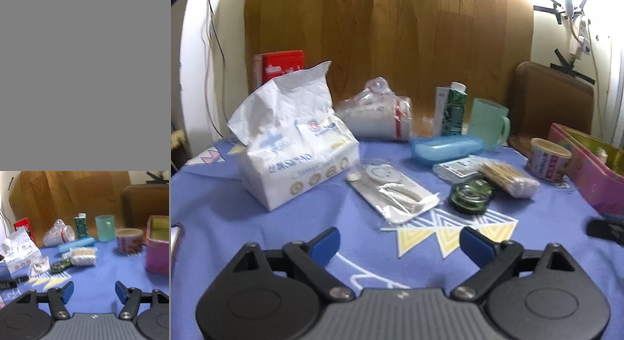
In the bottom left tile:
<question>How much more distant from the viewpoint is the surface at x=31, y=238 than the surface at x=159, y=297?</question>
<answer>18.9 inches</answer>
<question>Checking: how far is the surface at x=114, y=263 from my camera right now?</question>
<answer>10.3 inches</answer>
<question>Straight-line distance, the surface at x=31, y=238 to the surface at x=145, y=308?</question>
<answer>23.6 inches</answer>
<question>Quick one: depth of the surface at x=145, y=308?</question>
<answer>4.7 inches</answer>
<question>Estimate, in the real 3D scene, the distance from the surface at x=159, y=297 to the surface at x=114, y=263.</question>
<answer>7.6 inches</answer>
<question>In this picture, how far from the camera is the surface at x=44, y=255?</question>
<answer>17.5 inches</answer>
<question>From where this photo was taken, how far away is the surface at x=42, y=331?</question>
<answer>1.6 inches</answer>
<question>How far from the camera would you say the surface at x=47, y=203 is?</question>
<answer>21.6 inches</answer>
